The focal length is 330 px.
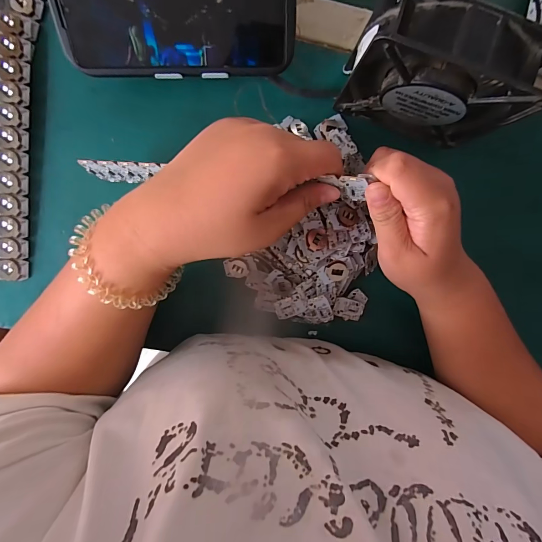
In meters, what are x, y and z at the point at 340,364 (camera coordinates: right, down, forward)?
(0.056, 0.073, 0.263)

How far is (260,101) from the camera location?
29.2 centimetres

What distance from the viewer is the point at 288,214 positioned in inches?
7.78

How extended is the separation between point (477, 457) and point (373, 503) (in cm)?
7.1

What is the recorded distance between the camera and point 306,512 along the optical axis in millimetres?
171

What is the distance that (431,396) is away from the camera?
0.784 feet

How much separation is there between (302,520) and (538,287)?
380 mm

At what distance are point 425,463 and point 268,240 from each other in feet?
0.51

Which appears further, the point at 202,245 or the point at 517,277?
the point at 517,277

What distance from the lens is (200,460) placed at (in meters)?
0.17

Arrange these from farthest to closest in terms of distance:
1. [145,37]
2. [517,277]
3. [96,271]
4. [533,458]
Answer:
[517,277] → [145,37] → [533,458] → [96,271]

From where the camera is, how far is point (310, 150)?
17.7 centimetres

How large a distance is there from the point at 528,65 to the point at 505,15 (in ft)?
0.13

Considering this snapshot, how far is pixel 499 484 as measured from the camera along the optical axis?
0.19m

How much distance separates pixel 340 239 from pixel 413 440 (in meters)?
0.15

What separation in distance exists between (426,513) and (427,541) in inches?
0.44

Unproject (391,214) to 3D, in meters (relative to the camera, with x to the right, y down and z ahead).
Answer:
(0.076, -0.036, 0.202)

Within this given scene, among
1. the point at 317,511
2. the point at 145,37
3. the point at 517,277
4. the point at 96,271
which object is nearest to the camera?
the point at 317,511

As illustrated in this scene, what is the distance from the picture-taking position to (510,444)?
0.22 m

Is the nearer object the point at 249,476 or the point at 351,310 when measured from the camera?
the point at 249,476

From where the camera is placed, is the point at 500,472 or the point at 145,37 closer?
the point at 500,472

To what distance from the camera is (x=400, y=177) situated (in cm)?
18.1

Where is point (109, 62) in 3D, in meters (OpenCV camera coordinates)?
(-0.125, -0.164, 0.257)
